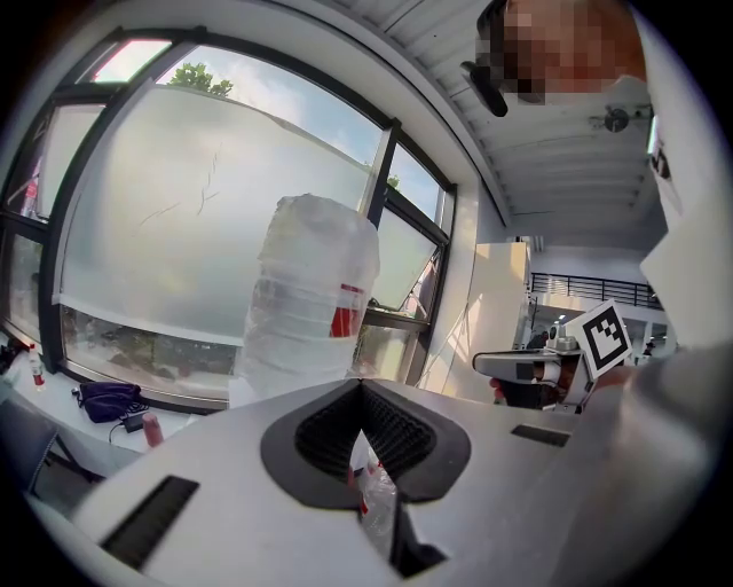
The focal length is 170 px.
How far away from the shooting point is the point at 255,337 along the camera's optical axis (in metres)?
0.269

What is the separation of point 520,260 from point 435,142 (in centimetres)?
120.5

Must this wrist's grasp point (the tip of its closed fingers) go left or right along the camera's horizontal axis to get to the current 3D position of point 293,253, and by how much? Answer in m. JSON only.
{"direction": "left", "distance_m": 0.128}

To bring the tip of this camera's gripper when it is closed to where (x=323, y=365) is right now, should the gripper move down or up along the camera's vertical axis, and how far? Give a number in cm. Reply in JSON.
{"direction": "down", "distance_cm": 8.0}

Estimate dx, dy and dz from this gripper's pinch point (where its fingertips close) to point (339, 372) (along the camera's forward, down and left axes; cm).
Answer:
(22.7, 10.9, 6.1)

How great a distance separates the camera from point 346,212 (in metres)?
0.306

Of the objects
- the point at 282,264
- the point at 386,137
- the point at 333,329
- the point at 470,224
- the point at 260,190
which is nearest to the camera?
the point at 282,264

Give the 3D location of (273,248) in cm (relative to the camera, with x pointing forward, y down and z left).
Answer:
(27.9, -8.0, 16.3)

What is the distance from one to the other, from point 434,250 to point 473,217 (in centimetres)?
50.0

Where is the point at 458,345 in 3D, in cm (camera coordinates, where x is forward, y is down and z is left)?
(128.3, 42.9, -76.1)

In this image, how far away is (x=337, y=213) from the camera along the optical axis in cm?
29.9

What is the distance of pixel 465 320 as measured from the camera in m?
1.292

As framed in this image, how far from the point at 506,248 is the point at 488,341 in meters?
0.747

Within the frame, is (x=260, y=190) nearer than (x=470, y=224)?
Yes

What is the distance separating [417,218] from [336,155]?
73.6cm

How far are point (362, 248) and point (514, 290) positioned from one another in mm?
1303

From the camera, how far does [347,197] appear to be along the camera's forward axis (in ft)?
3.215

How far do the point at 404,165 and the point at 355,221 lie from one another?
4.548 ft

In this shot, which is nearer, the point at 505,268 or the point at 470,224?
the point at 505,268

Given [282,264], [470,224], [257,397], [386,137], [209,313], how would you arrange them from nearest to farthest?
[282,264], [257,397], [209,313], [386,137], [470,224]

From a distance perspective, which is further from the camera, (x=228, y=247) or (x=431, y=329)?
(x=431, y=329)

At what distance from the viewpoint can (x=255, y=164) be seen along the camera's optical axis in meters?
0.658

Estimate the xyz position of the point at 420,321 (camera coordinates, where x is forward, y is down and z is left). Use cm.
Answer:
(143.3, 24.3, -47.5)

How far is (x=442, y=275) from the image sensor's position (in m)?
1.522

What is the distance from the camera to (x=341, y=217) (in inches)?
11.90

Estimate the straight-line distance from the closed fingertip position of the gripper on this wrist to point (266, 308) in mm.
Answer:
243

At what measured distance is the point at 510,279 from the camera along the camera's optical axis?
1076 millimetres
